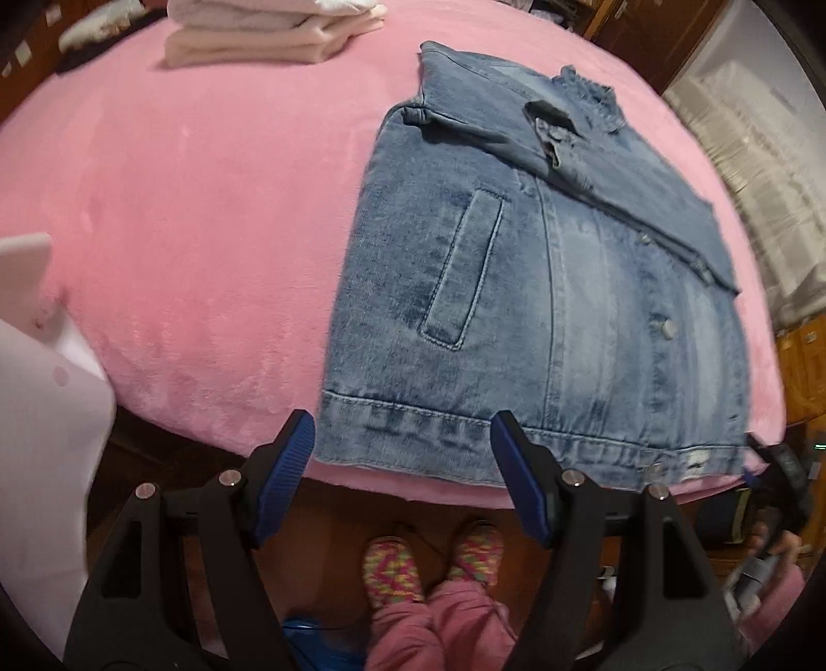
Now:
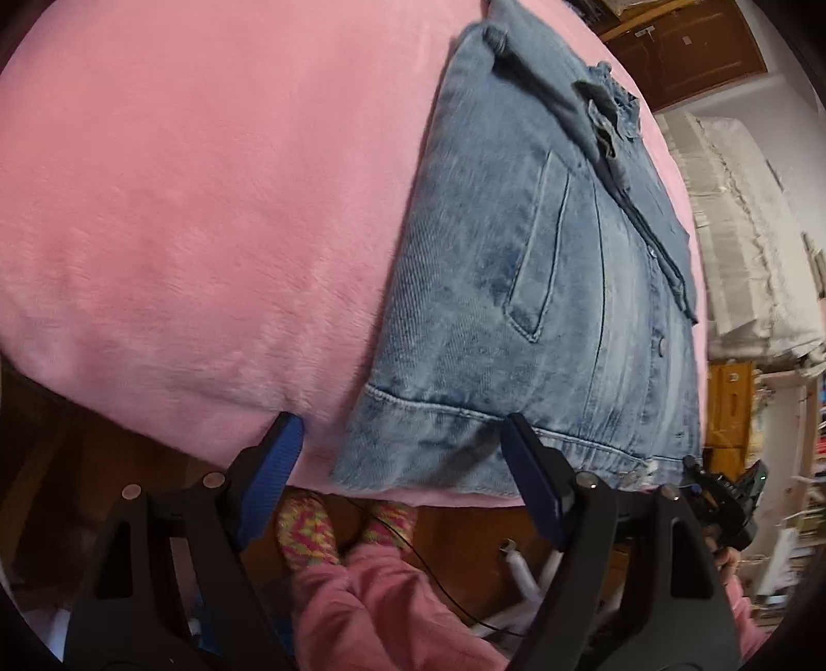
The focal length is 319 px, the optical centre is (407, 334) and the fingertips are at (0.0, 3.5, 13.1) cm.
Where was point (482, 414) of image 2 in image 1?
[414, 408]
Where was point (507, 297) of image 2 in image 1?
[422, 321]
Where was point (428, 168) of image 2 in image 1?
[345, 252]
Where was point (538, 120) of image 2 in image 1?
[467, 167]
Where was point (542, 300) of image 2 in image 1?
[462, 316]
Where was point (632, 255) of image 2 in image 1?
[602, 249]
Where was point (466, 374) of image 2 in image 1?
[392, 379]
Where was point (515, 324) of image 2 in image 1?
[432, 339]
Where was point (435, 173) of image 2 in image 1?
[349, 253]
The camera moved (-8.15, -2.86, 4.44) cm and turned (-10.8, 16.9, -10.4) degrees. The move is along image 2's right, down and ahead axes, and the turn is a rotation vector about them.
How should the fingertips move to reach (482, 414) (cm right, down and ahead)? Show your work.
In image 1: (414, 408)
Lens distortion: small
Corrected for the turn = (414, 408) rotated by (10.8, -16.9, 10.4) degrees = (311, 340)
Disparity in x = 311 - 482 = -171 px
Pixels from centre = 311 - 407 = -96 px
Depth = (focal length * move right - pixels from centre * move ahead) / disparity = (319 * (-8.15) - (-96) * 4.44) / (-171) = (-2599.85 - (-426.24)) / (-171) = -2173.61 / (-171) = 12.7 cm
Right of the camera ~ 3.1 cm
Down from the camera ~ 3.3 cm
Offset = (right, down, depth) - fingertips = (3.1, 3.3, 12.7) - (0.0, 3.5, 13.1) = (3.1, -0.2, -0.4) cm
Between the fingers? maybe
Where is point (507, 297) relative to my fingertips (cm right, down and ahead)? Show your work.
In image 1: (422, 321)
Lens distortion: small
Corrected for the turn = (422, 321) rotated by (10.8, -16.9, 10.4) degrees = (334, 252)
Disparity in x = 334 - 507 = -173 px
Pixels from centre = 334 - 407 = -73 px
Depth = (focal length * move right - pixels from centre * move ahead) / disparity = (319 * (-8.15) - (-73) * 4.44) / (-173) = (-2599.85 - (-324.12)) / (-173) = -2275.73 / (-173) = 13.2 cm
Right of the camera ~ 4.3 cm
Down from the camera ~ -1.6 cm
Offset = (right, down, depth) - fingertips = (4.3, -1.6, 13.2) - (0.0, 3.5, 13.1) = (4.3, -5.1, 0.1) cm
Between the fingers? no
